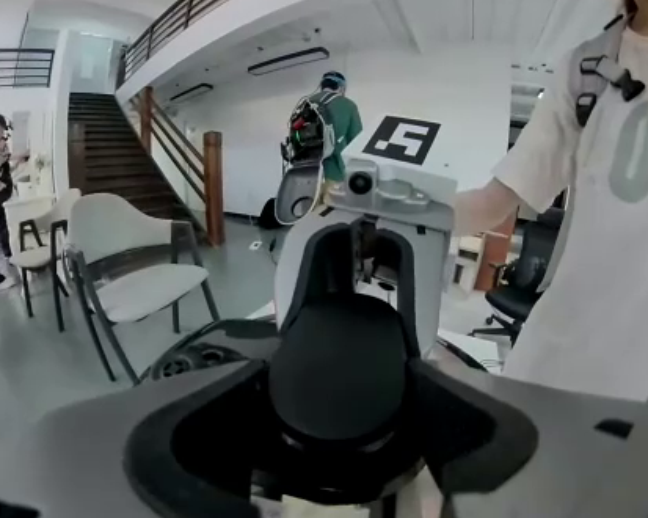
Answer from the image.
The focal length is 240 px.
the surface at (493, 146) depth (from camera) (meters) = 2.05
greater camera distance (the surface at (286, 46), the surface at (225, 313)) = surface at (286, 46)
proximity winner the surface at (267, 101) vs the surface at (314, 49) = surface at (314, 49)
